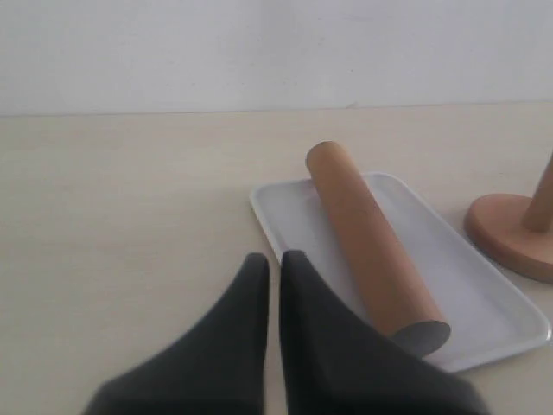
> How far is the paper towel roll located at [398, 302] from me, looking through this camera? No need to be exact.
31 cm
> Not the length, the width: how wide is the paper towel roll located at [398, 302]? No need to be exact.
5 cm
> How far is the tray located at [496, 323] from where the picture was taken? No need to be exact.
35 cm
